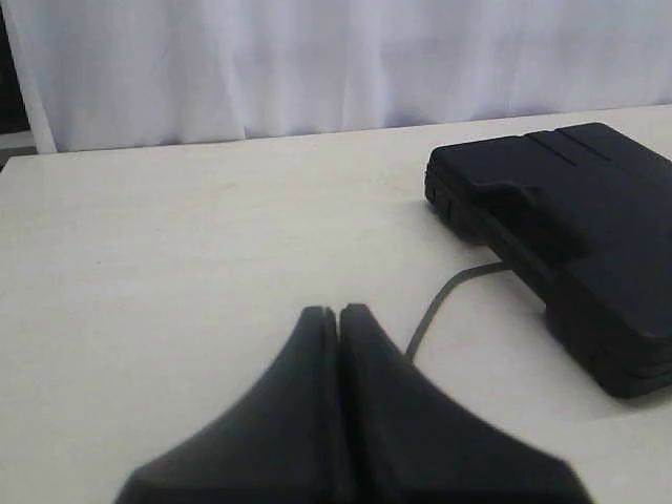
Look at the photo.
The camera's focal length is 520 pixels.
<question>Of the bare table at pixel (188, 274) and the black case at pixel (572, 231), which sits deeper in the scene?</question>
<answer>The bare table.</answer>
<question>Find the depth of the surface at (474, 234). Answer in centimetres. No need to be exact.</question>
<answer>Maybe 48 cm.</answer>
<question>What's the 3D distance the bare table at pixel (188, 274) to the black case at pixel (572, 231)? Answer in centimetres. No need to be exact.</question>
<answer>Somewhere around 31 cm.</answer>
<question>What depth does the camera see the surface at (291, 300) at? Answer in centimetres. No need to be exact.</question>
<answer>Approximately 42 cm.</answer>
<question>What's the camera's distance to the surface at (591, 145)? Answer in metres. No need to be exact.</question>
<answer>The depth is 0.50 m.</answer>
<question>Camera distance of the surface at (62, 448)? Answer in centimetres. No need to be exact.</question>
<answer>The surface at (62, 448) sits about 30 cm away.</answer>
